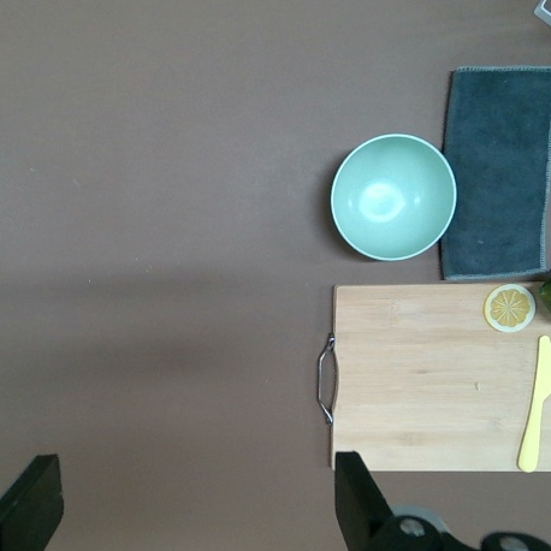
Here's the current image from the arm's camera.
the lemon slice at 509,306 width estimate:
0.058 metres
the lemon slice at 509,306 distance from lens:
0.545 metres
